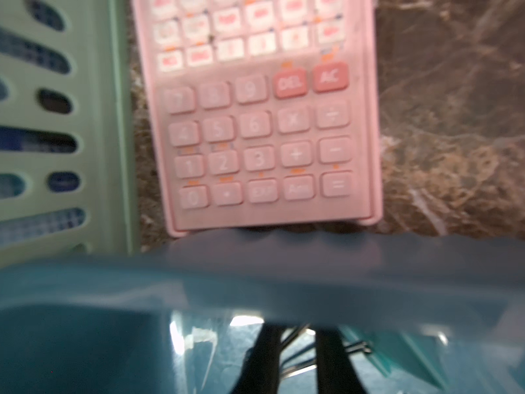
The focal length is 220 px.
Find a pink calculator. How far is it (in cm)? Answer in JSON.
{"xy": [259, 71], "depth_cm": 7.4}
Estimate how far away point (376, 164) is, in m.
0.074
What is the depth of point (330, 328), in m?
0.077
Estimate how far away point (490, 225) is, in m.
0.085
